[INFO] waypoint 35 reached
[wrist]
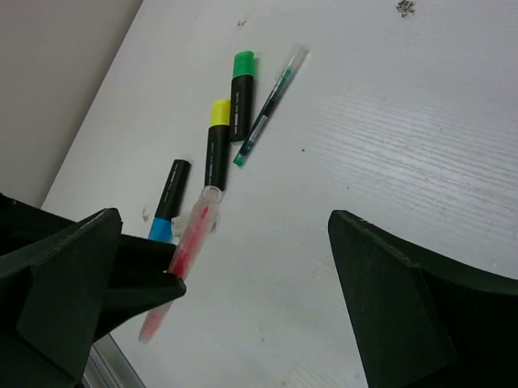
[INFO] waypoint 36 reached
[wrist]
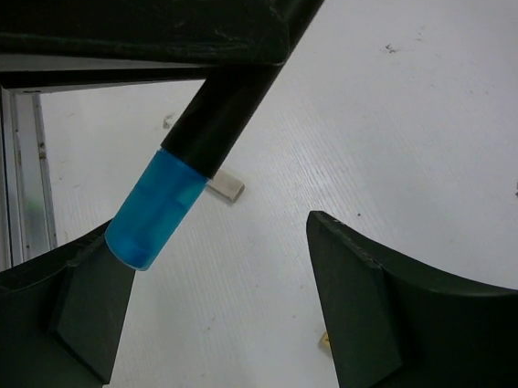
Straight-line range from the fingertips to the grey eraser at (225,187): 200 mm.
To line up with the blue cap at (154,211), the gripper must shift left.
